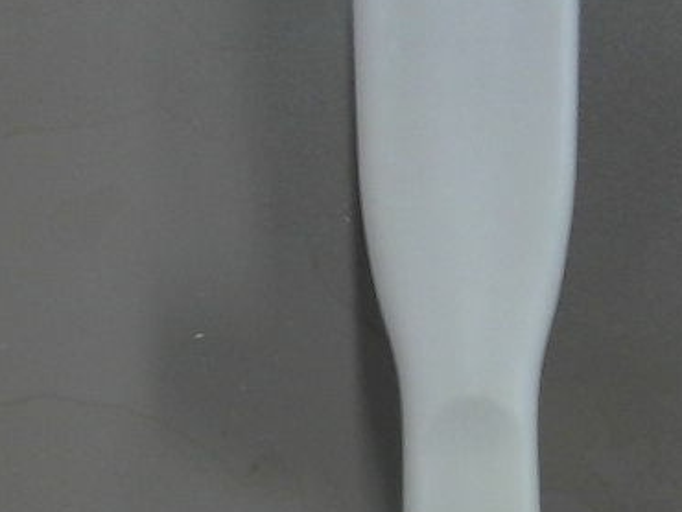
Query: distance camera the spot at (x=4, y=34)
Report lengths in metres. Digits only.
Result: 0.229
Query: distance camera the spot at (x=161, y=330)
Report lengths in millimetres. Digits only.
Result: 226
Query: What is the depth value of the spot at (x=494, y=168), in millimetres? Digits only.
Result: 152
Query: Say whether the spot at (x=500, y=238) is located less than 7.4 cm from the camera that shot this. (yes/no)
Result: No.
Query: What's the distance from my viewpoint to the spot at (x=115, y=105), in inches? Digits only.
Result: 8.9
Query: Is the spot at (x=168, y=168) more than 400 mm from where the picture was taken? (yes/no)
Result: No.
